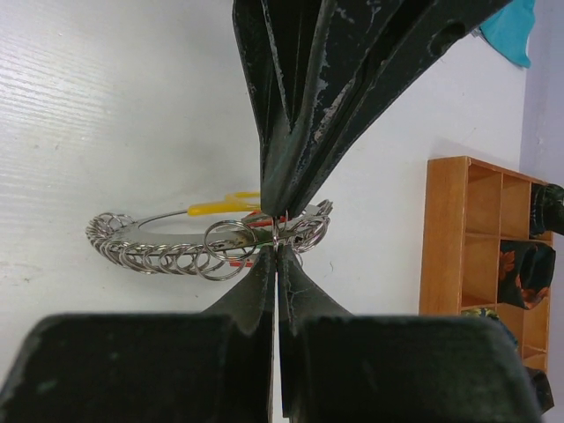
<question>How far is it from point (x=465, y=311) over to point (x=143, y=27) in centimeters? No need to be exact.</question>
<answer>41 cm</answer>
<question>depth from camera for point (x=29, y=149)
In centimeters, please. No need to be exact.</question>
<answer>20 cm</answer>
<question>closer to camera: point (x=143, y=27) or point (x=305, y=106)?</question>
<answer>point (x=305, y=106)</answer>
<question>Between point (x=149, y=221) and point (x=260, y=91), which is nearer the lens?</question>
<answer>point (x=260, y=91)</answer>
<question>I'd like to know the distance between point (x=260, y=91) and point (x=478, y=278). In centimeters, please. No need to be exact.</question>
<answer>43 cm</answer>
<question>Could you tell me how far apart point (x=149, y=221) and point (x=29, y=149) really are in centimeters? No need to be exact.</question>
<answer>8 cm</answer>
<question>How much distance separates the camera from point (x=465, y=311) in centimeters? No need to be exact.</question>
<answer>38 cm</answer>
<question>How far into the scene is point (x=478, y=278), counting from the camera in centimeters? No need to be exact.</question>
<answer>44 cm</answer>
